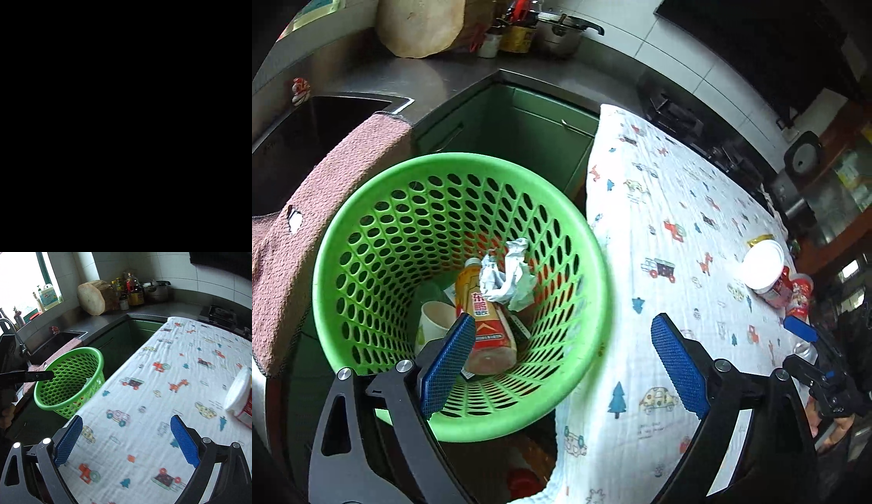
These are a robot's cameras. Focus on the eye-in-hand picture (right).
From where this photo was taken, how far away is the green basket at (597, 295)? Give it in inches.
Looks like 8.2 inches.
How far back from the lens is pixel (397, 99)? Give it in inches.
About 11.4 inches.
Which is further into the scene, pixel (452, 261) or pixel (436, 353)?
Pixel (452, 261), by depth.
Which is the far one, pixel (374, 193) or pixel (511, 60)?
That would be pixel (511, 60).
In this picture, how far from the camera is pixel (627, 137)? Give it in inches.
I'd estimate 17.4 inches.
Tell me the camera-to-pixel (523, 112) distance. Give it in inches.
Close to 23.5 inches.
